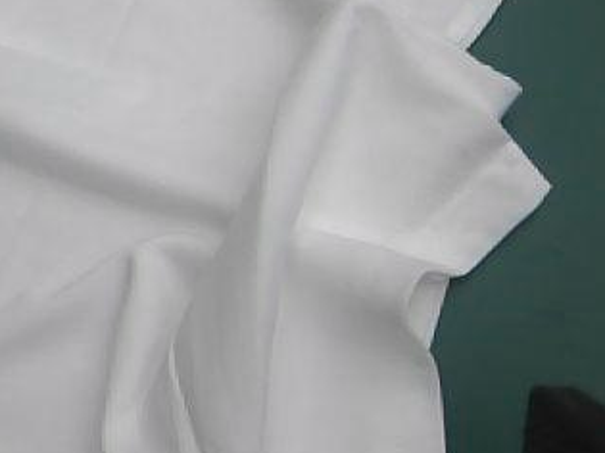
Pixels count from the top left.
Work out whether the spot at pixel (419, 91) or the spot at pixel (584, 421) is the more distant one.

the spot at pixel (419, 91)

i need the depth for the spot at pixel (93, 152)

34.3 centimeters

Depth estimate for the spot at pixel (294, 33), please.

34.2 centimeters

